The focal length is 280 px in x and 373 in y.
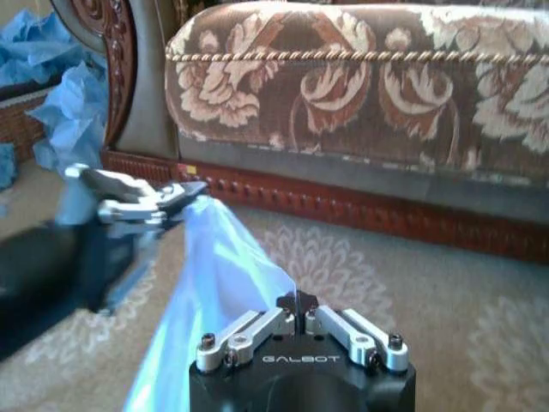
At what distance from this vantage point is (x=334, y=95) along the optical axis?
55.8 centimetres

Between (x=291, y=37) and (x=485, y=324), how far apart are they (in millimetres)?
677

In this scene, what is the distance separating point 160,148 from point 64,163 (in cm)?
42.4

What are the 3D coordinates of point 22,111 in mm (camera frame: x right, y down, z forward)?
(-946, -278, 1028)

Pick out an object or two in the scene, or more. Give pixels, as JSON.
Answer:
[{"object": "garbage bag", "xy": [225, 273]}]

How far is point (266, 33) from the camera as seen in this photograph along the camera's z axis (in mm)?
571

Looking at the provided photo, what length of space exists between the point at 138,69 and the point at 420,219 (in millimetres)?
768

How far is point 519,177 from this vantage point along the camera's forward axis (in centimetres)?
53.2

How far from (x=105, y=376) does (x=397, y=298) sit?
27.08 inches

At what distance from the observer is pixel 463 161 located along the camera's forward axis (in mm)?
541

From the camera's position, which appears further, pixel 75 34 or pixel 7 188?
pixel 7 188

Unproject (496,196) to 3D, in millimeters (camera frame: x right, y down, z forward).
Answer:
(509, -25, 644)

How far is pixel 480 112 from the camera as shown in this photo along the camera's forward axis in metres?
0.510

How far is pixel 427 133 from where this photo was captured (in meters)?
0.540

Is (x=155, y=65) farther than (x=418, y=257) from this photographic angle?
No

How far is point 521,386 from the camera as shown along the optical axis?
0.575 meters

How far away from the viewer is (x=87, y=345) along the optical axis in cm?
61.6
